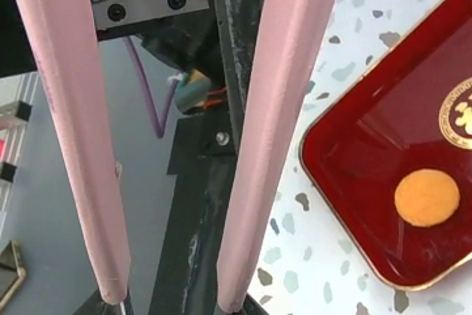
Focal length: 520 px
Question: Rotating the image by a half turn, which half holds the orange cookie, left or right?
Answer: left

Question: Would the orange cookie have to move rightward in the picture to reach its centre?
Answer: no

